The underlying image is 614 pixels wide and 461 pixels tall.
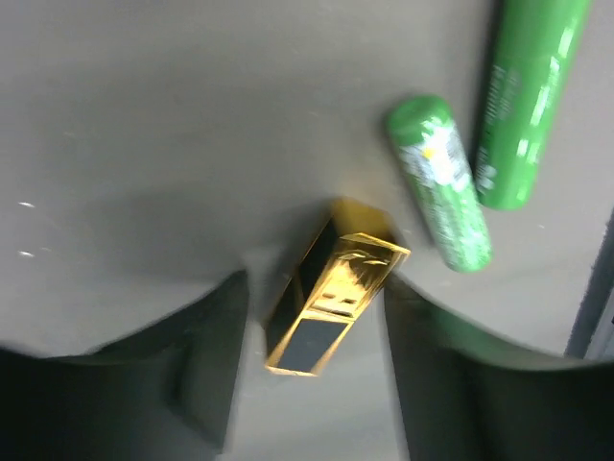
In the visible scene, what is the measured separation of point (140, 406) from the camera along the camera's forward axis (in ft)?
0.197

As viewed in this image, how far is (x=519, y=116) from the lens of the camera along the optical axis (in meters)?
0.110

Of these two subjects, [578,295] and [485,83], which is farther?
[578,295]

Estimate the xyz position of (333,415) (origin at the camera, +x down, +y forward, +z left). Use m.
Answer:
(0.114, 0.232, -0.013)

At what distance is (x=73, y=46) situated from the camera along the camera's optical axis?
9.5 cm

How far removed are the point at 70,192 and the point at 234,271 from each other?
2.44 inches

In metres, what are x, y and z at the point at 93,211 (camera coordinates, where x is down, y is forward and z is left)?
(-0.006, 0.123, 0.072)

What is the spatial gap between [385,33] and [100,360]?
4.10 inches

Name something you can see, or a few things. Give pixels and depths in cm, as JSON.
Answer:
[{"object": "gold-and-black case", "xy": [334, 289], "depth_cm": 12.8}]

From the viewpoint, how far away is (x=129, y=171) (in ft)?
0.384

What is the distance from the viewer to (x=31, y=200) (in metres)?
0.118

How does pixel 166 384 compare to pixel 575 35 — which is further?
pixel 575 35

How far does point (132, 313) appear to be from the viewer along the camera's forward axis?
0.153 m

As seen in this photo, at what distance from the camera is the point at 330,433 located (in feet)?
0.804

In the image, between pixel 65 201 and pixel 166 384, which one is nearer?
pixel 166 384

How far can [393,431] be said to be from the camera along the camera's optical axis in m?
0.253

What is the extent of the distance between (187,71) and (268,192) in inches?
1.77

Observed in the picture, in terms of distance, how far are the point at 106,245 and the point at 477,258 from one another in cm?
13.5
